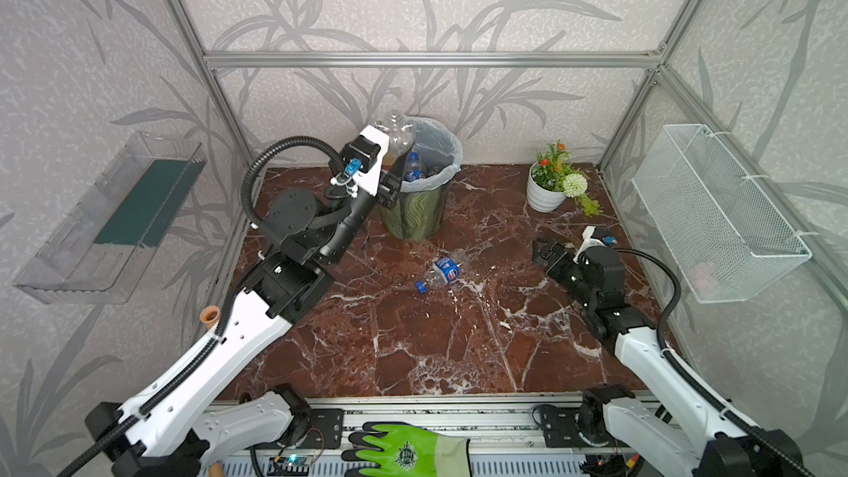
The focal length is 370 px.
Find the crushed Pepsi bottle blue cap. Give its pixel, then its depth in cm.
(446, 269), 94.1 cm
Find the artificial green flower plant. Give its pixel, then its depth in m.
(554, 168), 1.009 m
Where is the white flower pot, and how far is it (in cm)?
(543, 199), 105.3 cm
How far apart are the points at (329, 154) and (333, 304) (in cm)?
63.0
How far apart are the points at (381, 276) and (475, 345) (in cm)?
29.0
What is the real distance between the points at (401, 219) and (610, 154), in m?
0.747
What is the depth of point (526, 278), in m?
0.972
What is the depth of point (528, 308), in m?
0.921
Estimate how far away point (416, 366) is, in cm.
83.3
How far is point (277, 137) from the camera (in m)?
1.186
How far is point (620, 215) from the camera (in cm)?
116.3
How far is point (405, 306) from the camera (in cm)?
92.4
